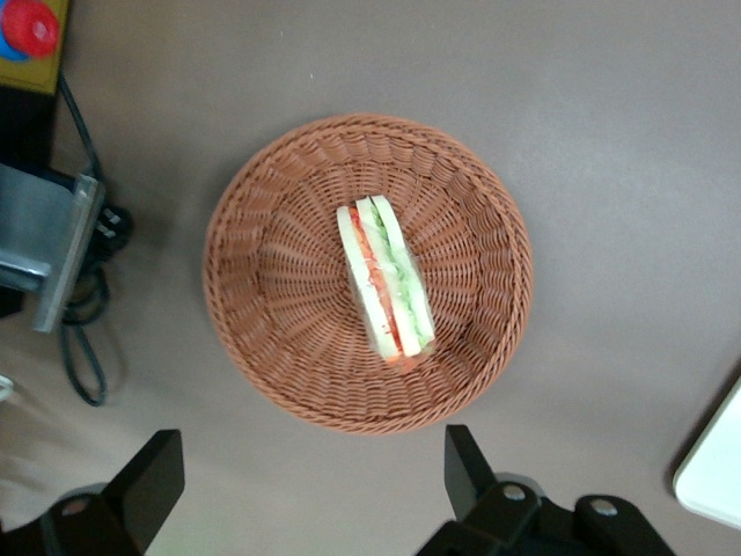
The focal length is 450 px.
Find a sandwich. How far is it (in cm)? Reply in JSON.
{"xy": [391, 295], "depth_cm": 33.8}
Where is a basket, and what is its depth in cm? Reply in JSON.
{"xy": [281, 306], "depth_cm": 45.6}
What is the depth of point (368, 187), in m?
0.418
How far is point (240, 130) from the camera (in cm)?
42.8
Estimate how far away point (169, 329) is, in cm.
48.7
